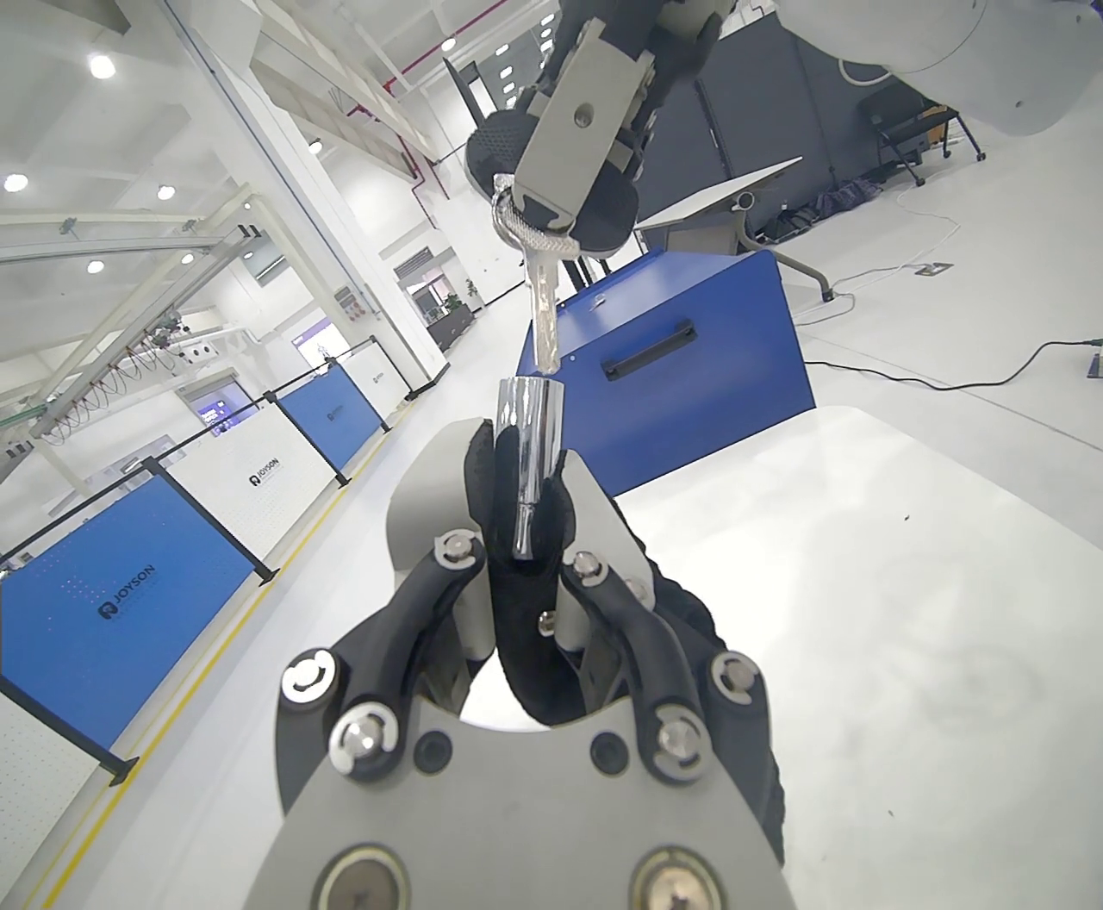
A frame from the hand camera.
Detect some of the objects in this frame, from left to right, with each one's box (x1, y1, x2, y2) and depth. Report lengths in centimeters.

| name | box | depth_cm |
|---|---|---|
| blue barrier panel | [0, 477, 252, 746] | 216.2 |
| white barrier panel | [169, 405, 334, 558] | 345.8 |
| blue barrier panel | [280, 366, 382, 469] | 468.4 |
| white barrier panel | [342, 344, 409, 421] | 577.6 |
| blue metal toolbox | [554, 251, 814, 496] | 61.4 |
| white folding table | [635, 157, 834, 302] | 186.8 |
| black chair | [858, 80, 987, 186] | 288.4 |

